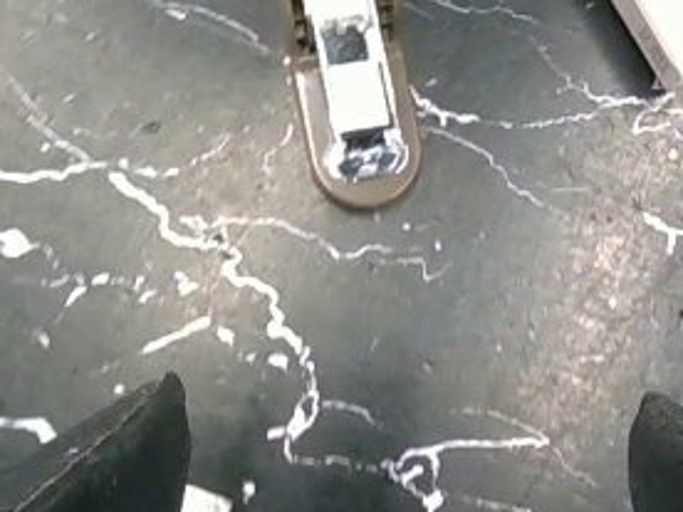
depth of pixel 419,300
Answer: 24.1 cm
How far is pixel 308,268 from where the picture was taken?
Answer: 24.1 cm
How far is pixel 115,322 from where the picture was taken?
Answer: 23.8 cm
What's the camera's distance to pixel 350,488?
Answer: 23.7 cm
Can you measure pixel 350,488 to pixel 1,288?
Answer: 9.7 cm
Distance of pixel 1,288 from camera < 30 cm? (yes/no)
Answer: yes
